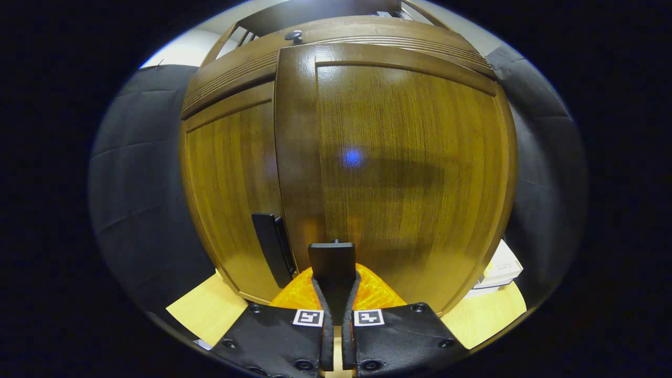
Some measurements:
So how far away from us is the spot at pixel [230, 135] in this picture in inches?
7.3in.
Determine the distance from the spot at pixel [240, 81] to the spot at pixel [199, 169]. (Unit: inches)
6.8in.
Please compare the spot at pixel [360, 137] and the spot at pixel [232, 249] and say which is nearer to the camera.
The spot at pixel [360, 137].
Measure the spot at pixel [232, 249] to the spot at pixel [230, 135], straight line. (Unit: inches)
8.7in.
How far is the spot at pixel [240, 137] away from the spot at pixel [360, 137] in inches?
6.2in.
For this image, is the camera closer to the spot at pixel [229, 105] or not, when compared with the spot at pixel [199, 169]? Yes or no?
Yes.
